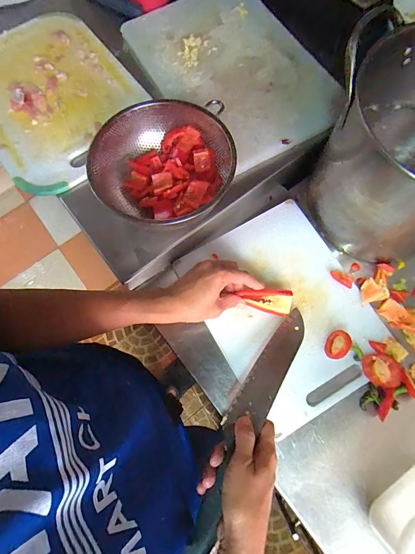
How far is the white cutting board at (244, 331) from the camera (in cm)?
43.4
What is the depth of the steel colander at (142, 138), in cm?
42.7
